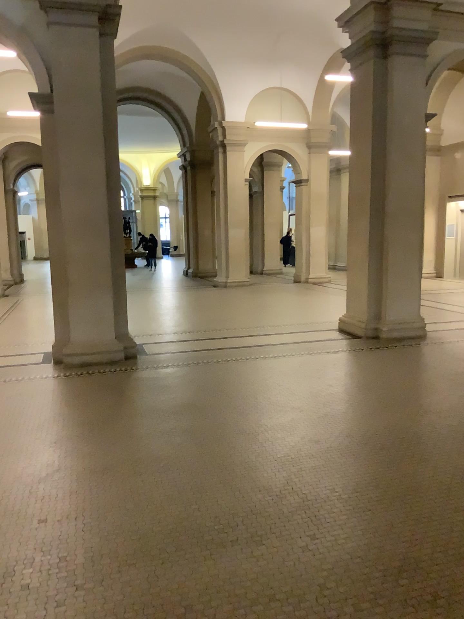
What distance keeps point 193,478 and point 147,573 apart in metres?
0.91

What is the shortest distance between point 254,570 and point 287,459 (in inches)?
46.7

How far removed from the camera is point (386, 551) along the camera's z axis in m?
2.47

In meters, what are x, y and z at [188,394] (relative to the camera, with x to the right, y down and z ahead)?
(-0.41, 0.87, 4.91)

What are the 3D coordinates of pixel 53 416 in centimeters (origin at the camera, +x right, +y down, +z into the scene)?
(-153, 97, 440)

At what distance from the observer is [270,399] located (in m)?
4.73

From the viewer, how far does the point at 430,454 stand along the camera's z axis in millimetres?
3494

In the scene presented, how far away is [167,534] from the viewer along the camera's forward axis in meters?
2.64

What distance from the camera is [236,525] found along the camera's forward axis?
8.89ft

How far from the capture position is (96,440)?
12.7 feet

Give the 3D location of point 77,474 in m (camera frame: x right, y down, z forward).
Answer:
(-1.00, 1.11, 3.33)

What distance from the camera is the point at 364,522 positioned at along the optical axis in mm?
2709

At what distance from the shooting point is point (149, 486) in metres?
3.15

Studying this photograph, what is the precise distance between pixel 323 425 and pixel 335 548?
63.3 inches

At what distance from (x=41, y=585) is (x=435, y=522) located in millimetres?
1963

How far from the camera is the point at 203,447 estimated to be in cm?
371
